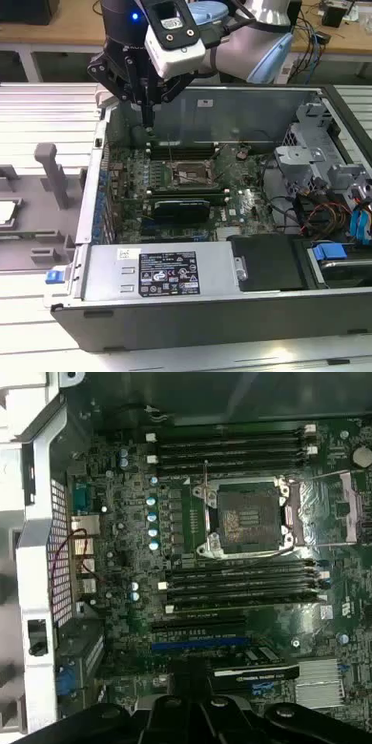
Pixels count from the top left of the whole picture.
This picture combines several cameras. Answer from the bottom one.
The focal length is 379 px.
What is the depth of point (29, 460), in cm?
22.2
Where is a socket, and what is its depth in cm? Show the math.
Pixel: (248, 520)
Edges: (247, 483), (251, 551)
Size in the image = sqrt((251 - 247)**2 + (551 - 483)**2) = 68 px
Real size ~ 6.4 cm
Distance from the camera = focal length * real size / size in the image = 379 * 6.4 / 68 = 35.7 cm
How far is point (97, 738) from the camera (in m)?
0.10
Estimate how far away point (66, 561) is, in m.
0.31
